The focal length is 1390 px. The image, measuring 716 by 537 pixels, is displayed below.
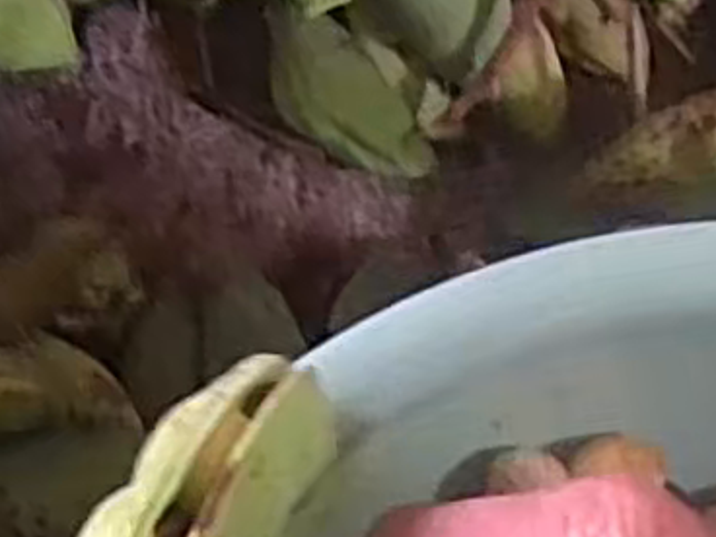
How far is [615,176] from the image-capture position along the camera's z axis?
457mm

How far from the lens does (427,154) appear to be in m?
0.491

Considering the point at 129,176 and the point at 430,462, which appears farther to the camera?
the point at 129,176

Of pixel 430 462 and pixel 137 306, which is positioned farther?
pixel 137 306

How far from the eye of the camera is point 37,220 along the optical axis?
49.7 cm

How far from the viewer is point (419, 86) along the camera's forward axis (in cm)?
48.2

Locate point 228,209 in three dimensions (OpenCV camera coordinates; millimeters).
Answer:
(-47, -21, 503)

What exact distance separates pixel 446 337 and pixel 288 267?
163 mm

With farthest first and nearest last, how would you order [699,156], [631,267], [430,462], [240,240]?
1. [240,240]
2. [699,156]
3. [430,462]
4. [631,267]

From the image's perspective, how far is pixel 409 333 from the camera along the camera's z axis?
0.320 m

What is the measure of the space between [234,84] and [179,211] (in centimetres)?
5.1

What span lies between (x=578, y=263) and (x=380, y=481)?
7.8 centimetres

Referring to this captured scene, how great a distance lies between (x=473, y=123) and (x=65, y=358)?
165mm

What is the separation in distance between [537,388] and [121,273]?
18.3 cm

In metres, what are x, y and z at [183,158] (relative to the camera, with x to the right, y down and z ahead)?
(-0.064, -0.040, 0.509)

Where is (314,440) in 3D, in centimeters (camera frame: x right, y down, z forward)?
(-0.8, 3.3, 26.7)

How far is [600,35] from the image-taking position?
488 mm

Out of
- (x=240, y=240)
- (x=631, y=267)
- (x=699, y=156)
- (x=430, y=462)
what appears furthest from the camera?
(x=240, y=240)

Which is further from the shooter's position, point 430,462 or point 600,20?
point 600,20

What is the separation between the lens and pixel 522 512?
0.806 feet

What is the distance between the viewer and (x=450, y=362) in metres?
0.322

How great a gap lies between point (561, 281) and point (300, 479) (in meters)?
0.094

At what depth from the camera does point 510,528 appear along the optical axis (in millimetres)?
244
